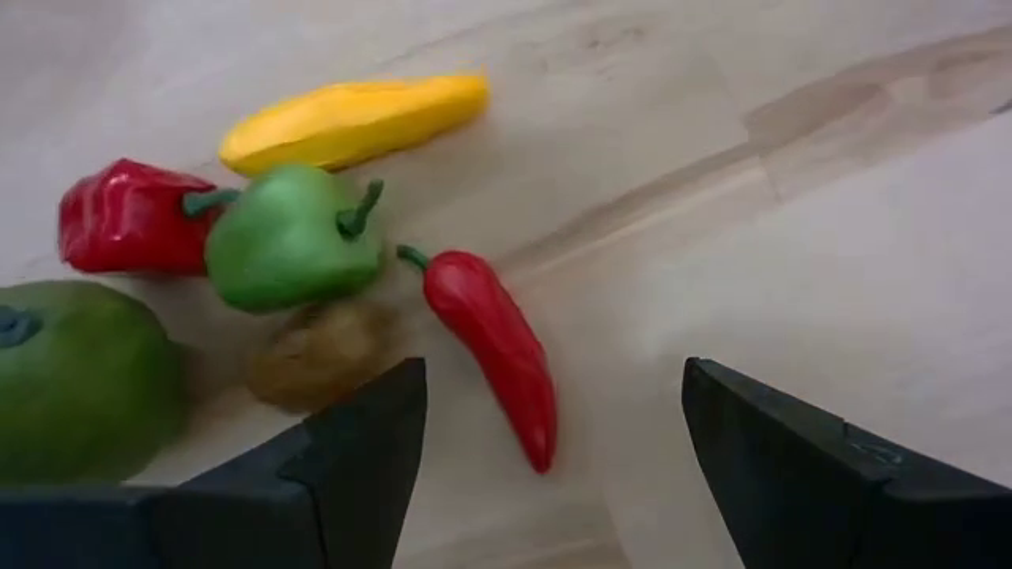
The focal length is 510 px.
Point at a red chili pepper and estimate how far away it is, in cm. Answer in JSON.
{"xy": [472, 305], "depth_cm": 11.0}
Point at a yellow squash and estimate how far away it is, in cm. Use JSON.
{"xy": [328, 128], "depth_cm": 11.2}
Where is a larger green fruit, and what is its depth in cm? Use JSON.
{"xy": [89, 354], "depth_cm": 9.4}
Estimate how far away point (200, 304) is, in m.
0.13
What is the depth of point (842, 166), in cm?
11.7
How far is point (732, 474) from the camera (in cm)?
8.7
